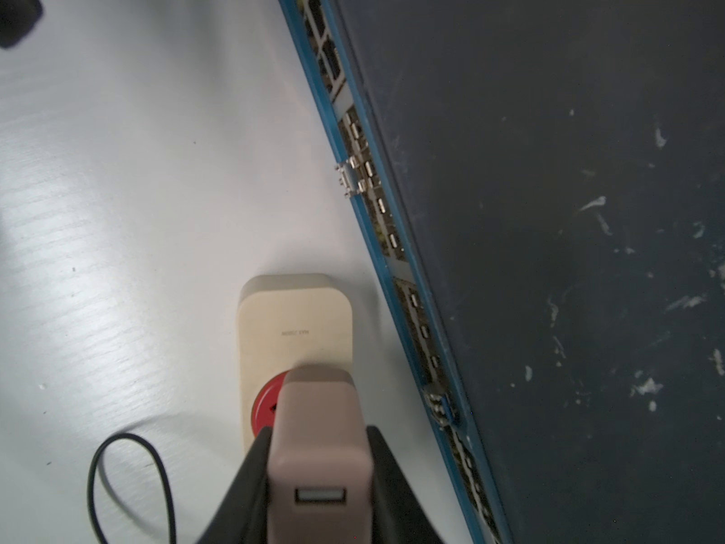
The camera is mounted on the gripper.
To line the hand up with the strip at (292, 319), how far left or right, and how far up or down? Give it in metres.
Answer:
Left 0.010 metres; up 0.020 metres
What horizontal-and-vertical displacement aligns the gripper with the pink USB adapter at (321, 423)? Give it in metres.
Answer:
Right 0.001 metres; up 0.018 metres
camera to the strip at (292, 319) distance pls
Give it in metres.
Answer:
Approximately 0.115 metres
